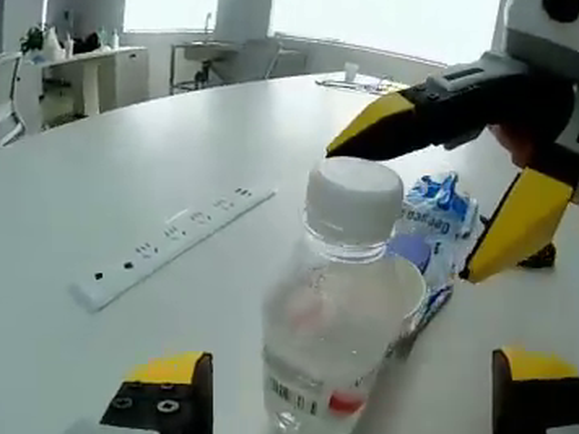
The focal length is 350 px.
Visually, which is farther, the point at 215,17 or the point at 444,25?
the point at 215,17

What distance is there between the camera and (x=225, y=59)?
2.733 metres

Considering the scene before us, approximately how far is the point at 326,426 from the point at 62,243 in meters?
0.344

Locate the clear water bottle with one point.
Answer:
(335,314)

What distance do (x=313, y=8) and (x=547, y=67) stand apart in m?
2.763

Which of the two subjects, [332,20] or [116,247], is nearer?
[116,247]

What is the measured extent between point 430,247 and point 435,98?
0.253m

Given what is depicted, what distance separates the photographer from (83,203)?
0.406 m

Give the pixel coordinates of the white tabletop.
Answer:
(2, 306)

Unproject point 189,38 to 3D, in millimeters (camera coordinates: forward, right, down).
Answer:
(3078, -1104, -1796)

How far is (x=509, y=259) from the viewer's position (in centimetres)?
10.9

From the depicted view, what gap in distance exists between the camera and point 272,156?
1.932 ft

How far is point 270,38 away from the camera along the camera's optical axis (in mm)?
2636

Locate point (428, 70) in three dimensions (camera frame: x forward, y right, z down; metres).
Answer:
(2.101, 0.948, -1.038)

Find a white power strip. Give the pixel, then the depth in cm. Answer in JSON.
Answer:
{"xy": [173, 244], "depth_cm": 35.5}

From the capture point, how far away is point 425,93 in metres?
0.158

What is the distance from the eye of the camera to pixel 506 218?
0.110 meters

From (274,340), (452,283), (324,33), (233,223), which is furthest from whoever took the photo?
(324,33)

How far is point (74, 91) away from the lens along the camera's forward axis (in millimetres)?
3368

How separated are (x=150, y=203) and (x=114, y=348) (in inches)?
8.94
